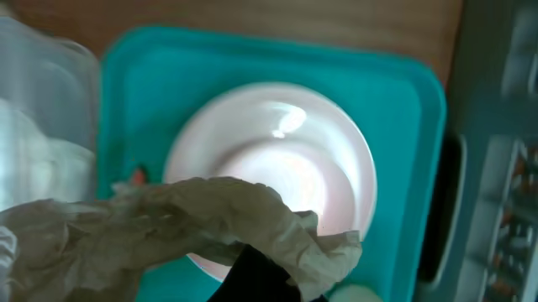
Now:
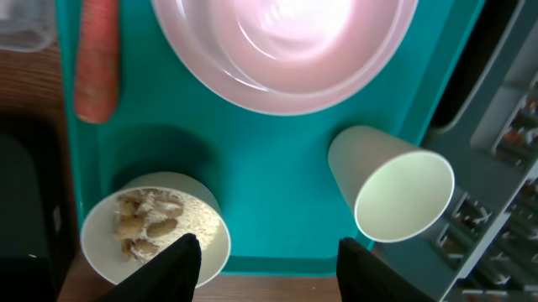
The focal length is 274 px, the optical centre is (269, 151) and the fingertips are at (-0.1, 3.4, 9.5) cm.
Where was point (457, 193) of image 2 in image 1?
out of view
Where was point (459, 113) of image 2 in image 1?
[440, 269]
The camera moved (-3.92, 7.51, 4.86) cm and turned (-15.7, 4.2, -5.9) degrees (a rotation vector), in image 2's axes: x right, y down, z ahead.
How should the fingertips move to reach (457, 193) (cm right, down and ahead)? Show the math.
Match in image 1: out of view, so can't triangulate
Depth ≈ 22.7 cm
Right of the camera ≈ 15.8 cm
Down from the camera ≈ 3.5 cm
From the fingertips = (right, down, depth) − fingertips = (15.8, 3.5, 22.7) − (-0.1, 3.4, 9.5) = (15.9, 0.1, 13.2) cm
Between the fingers? no
